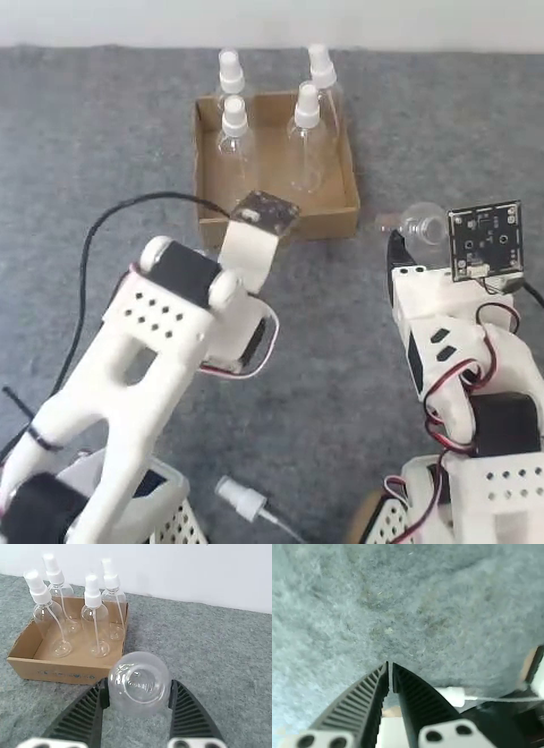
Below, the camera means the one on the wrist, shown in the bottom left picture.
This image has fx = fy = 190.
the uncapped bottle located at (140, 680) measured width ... 4cm
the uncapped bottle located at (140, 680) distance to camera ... 13cm
